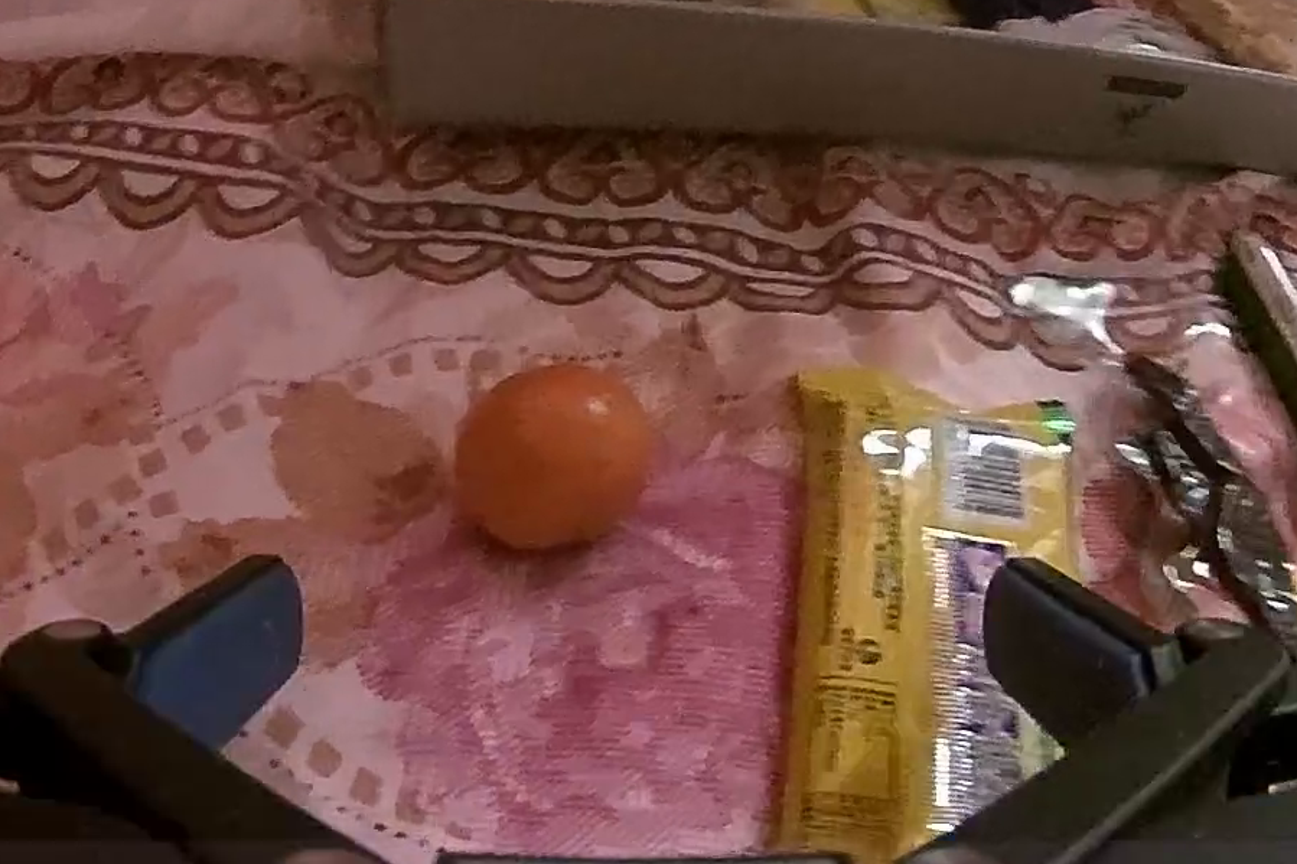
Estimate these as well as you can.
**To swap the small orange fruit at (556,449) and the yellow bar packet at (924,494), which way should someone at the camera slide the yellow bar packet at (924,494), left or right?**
left

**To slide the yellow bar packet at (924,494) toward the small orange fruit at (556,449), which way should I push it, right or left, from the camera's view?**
left

